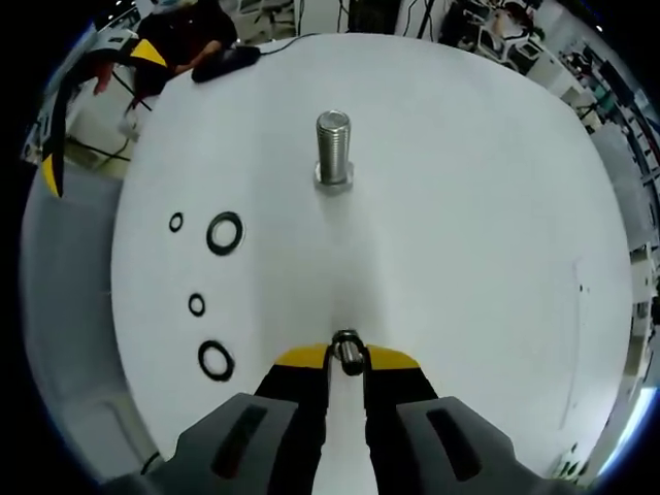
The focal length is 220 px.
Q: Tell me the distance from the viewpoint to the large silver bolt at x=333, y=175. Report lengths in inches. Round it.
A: That's 6 inches.
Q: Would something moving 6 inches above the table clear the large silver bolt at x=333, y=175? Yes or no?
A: Yes.
